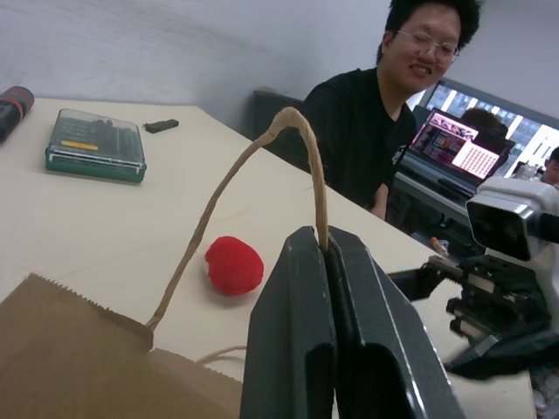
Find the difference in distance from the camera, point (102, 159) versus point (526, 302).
Around 26.2 centimetres
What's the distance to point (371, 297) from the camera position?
Around 6.6 centimetres
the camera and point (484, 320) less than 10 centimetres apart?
No
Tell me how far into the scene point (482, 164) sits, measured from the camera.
Around 135.6 centimetres
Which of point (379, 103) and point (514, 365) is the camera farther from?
Point (379, 103)
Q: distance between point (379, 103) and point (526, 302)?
Around 85.1 centimetres
